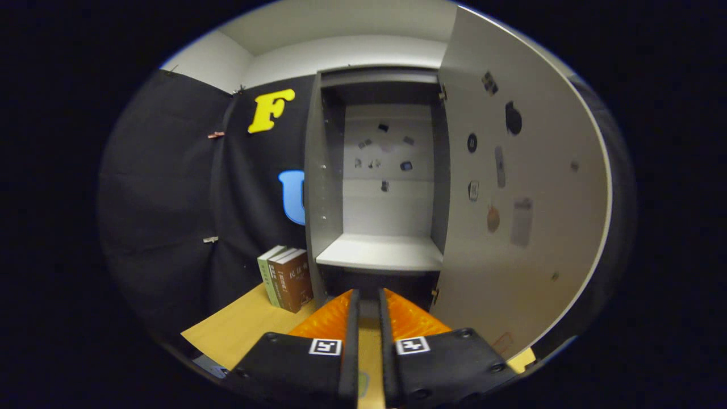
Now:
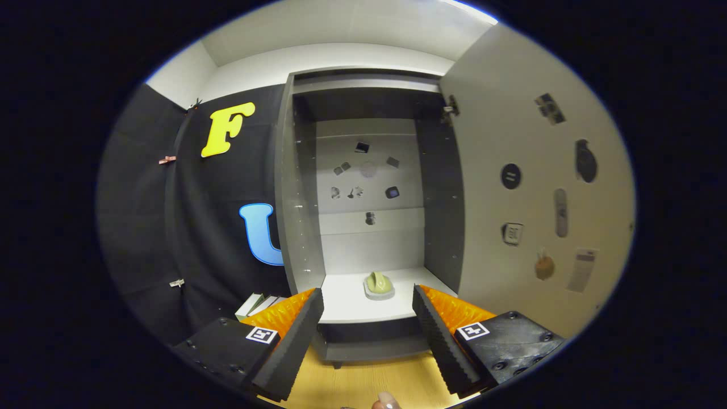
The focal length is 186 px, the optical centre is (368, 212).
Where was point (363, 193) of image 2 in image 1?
[381, 165]
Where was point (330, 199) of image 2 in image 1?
[353, 168]
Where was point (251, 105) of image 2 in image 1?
[291, 92]
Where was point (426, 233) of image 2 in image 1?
[433, 205]
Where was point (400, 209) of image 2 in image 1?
[412, 181]
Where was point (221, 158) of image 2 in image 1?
[265, 134]
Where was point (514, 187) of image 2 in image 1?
[474, 150]
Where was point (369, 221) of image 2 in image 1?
[384, 189]
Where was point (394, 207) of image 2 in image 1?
[407, 179]
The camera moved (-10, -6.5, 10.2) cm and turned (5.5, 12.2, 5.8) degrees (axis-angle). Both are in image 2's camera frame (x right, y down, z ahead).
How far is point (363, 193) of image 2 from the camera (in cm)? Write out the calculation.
Same point in image 1: (381, 165)
Lens distortion: too large to triangulate
Depth ≈ 60.9 cm
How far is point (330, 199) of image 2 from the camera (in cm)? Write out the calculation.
Same point in image 1: (353, 168)
Lens distortion: small
Corrected for the turn = (353, 168) rotated by (-5.5, -12.2, -5.8) degrees = (309, 189)
Disparity in x = 309 − 330 = -21 px
Pixels from centre = 309 − 368 = -59 px
Depth = (focal length × move right − pixels from centre × move ahead) ÷ disparity = (186 × (-10) − (-59) × 10.2) ÷ (-21) = (-1860 − (-601.8)) ÷ (-21) = -1258.2 ÷ (-21) = 59.9 cm
